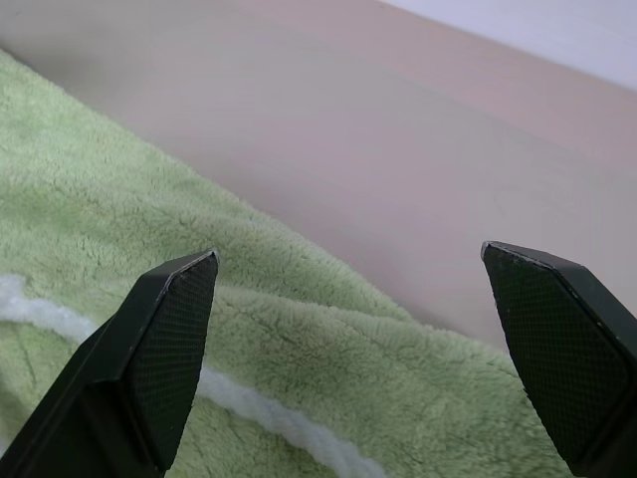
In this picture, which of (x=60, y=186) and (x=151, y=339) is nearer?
(x=151, y=339)

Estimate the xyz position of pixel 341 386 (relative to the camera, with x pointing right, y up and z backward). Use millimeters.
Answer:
(9, -44, -118)

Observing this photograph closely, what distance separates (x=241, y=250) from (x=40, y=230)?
0.086 metres

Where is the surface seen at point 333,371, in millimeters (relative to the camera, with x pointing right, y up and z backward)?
(6, -41, -120)

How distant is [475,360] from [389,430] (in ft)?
0.108

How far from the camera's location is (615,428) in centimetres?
6.1

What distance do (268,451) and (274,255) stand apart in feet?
0.233

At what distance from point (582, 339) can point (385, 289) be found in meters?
0.093

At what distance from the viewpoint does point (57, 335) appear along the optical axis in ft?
0.436

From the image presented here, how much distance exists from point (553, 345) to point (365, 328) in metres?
0.061

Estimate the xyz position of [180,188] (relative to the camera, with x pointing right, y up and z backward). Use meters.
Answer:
(-0.064, 0.024, -0.189)

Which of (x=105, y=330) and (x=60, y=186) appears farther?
(x=60, y=186)

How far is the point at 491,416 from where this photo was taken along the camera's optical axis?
0.104 m

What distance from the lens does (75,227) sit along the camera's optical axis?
16.3cm

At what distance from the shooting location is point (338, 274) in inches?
5.94

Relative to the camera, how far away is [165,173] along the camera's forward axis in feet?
0.640

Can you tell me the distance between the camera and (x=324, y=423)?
0.112 metres

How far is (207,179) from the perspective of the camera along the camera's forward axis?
196 millimetres

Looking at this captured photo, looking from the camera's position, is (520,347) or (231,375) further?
(231,375)

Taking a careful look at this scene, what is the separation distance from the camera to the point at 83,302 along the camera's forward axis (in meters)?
0.140

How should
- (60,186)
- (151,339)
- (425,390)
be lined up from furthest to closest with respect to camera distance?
1. (60,186)
2. (425,390)
3. (151,339)

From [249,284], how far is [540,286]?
9.9cm

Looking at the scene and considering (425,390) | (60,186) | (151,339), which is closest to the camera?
(151,339)
